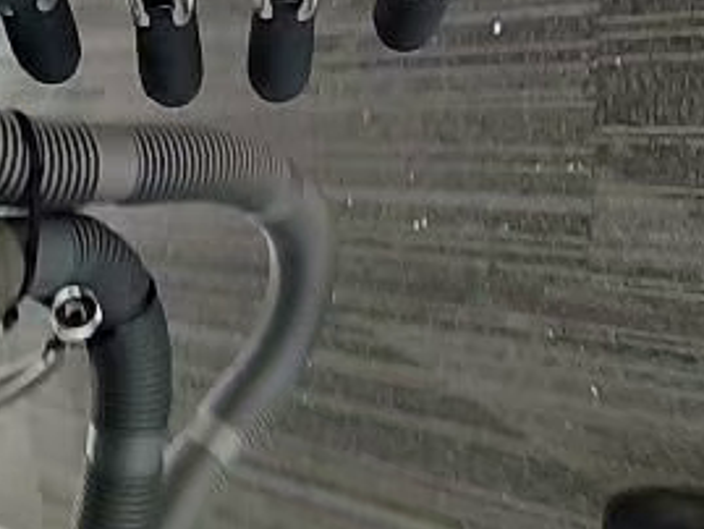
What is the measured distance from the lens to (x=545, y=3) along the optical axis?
627 millimetres

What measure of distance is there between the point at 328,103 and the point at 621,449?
367 millimetres

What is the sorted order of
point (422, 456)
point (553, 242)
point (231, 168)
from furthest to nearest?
point (422, 456) > point (553, 242) > point (231, 168)

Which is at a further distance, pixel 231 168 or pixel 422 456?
pixel 422 456

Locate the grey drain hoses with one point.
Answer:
(108,394)

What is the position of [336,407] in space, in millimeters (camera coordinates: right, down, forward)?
(-18, 139, 830)

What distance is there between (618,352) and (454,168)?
0.617 feet

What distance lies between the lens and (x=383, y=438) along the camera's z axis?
81.9cm

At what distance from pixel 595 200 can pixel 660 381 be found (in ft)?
0.481

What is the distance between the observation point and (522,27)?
0.641m

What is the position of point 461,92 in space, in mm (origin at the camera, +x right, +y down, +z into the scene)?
(86, -138, 677)

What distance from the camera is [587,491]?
0.744 meters

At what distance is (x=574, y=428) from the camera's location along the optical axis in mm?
731

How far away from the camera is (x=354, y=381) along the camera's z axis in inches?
31.97

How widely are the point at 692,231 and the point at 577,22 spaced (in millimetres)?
170

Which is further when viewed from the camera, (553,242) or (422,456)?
(422,456)

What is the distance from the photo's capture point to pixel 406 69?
0.689m

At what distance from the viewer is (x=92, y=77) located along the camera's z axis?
0.820m
